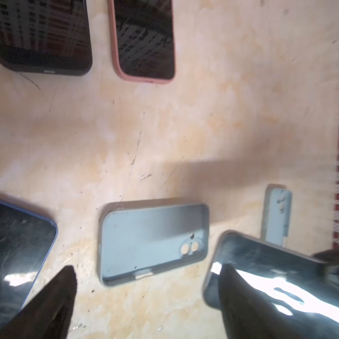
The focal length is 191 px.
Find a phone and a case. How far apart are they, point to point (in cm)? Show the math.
Phone: at (282, 273), depth ≈ 16.9 cm
Case: at (150, 240), depth ≈ 22.5 cm
Difference in the image plane ≈ 11.6 cm
Depth difference = 22.5 - 16.9 = 5.6 cm
Total distance = √(difference in the image plane² + depth difference²) = √(11.6² + 5.6²) = 12.9 cm
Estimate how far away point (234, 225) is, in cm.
30.4
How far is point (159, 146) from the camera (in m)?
0.225
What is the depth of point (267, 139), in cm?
33.9
